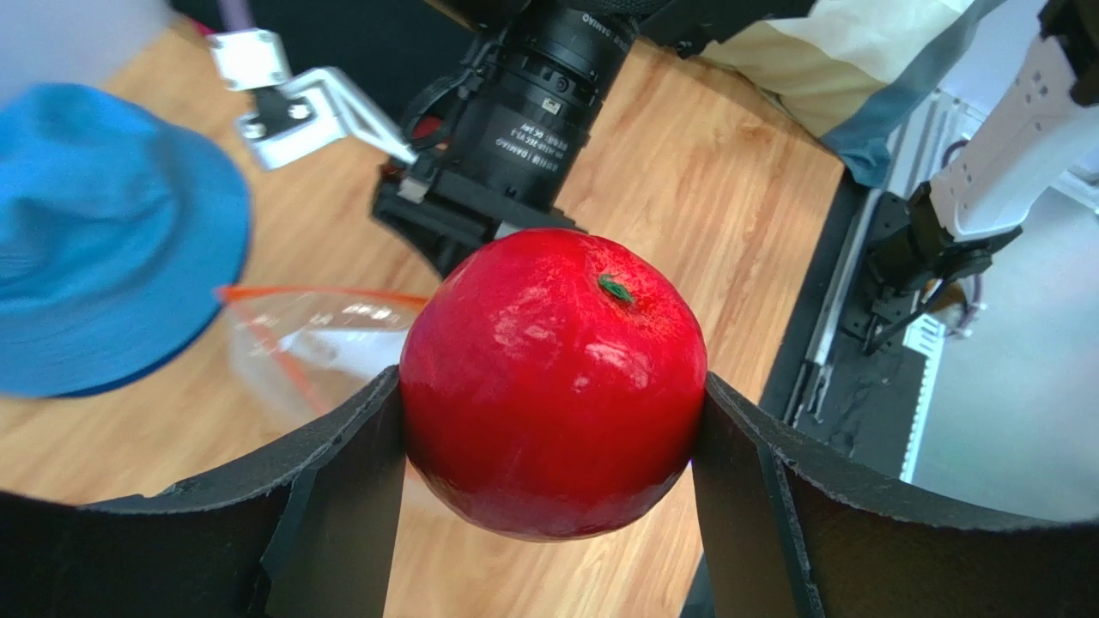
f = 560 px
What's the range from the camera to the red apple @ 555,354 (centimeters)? The red apple @ 555,354 sits about 11.0 cm away.
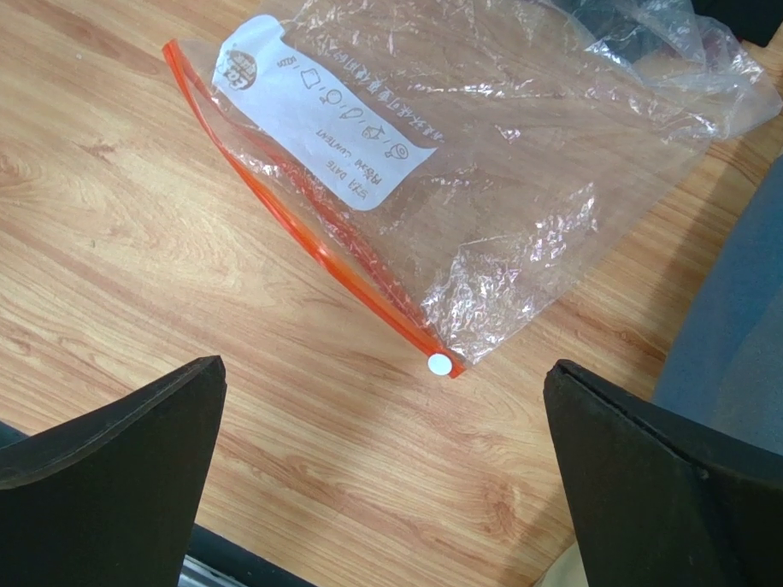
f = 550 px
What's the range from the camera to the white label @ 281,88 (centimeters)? The white label @ 281,88 sits about 30.5 cm away.
